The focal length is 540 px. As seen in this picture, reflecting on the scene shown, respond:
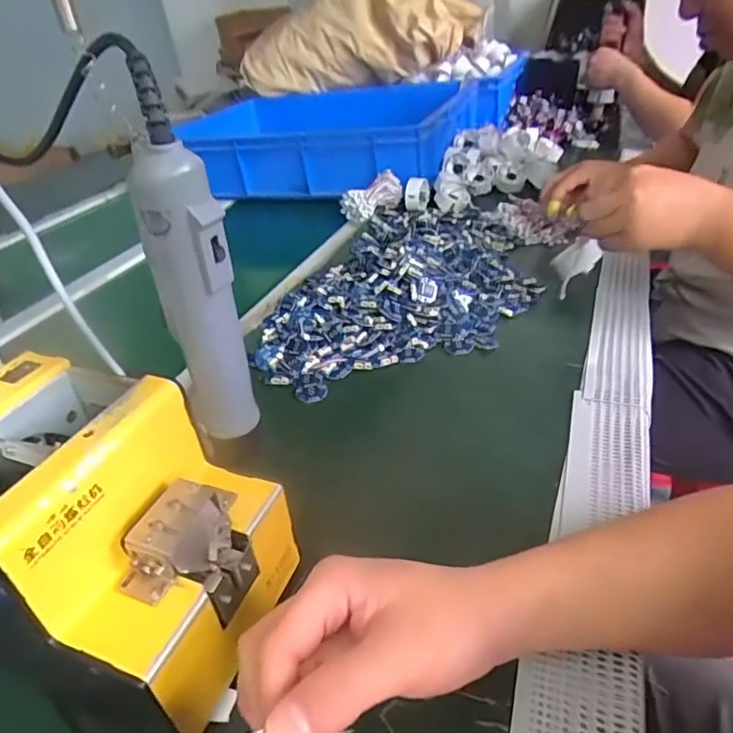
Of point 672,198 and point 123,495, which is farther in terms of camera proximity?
point 672,198

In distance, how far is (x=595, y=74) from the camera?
126.5cm

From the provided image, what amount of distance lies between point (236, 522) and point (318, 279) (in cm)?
42.7

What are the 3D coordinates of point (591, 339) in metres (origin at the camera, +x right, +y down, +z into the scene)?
(0.227, -0.028, 0.546)

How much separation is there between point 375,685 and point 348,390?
0.335 meters

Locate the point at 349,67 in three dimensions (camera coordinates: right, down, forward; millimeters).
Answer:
(-41, -714, 1294)

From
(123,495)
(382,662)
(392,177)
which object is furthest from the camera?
(392,177)

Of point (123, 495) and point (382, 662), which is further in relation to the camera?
point (123, 495)

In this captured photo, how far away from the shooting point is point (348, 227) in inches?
33.97

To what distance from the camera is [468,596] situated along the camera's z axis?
0.785 feet

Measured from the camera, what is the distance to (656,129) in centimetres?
122.8

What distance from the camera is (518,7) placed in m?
2.330

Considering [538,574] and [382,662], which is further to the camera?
[538,574]

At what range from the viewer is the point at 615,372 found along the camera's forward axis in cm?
49.6

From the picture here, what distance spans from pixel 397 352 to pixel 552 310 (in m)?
0.189

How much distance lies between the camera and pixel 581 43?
173.9cm

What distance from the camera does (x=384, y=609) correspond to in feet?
0.740

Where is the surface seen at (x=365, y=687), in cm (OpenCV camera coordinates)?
(0.0, 12.0, 20.3)

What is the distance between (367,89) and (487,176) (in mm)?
521

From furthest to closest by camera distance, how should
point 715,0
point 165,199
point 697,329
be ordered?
point 697,329 > point 715,0 > point 165,199

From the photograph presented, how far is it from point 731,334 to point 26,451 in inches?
28.88

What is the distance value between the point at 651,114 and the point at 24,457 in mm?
1351

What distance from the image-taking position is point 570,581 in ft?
0.863
